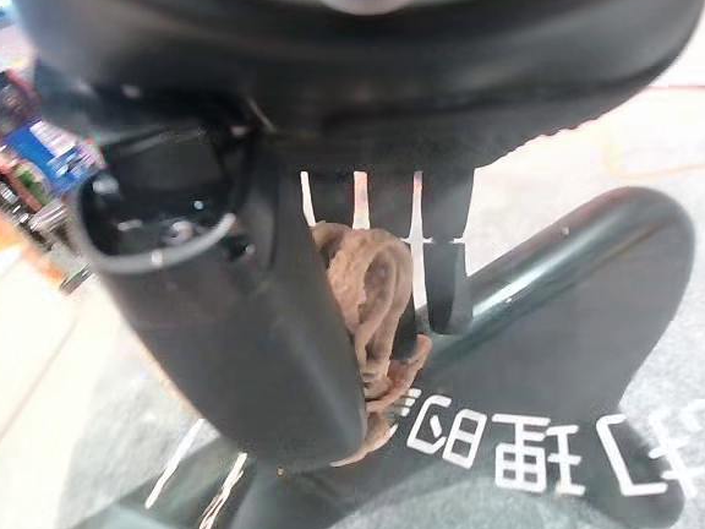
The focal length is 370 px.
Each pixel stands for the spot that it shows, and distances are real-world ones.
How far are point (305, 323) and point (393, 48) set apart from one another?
1.80 inches

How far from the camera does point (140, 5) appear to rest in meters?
0.043

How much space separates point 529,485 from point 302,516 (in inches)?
3.26

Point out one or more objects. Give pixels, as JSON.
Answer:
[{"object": "cloth", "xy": [367, 300]}]

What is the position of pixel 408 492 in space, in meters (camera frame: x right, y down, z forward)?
(0.020, 0.082, 0.131)

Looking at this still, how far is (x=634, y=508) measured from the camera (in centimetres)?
10.5

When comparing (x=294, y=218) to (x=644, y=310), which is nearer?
(x=294, y=218)

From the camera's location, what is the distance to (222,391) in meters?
0.070

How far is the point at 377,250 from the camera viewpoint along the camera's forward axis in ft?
0.313

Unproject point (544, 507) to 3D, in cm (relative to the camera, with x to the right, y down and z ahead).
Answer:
(6.0, 7.6, 11.4)

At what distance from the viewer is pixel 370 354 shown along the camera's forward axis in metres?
0.101

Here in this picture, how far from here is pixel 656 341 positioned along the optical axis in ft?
0.459

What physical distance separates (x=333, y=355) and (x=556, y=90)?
59mm

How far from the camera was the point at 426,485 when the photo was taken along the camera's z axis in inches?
5.13

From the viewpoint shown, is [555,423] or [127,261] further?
[555,423]

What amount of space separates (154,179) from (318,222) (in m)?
0.055

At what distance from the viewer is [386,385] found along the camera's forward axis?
0.112 meters

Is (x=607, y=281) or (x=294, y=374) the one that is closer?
(x=294, y=374)
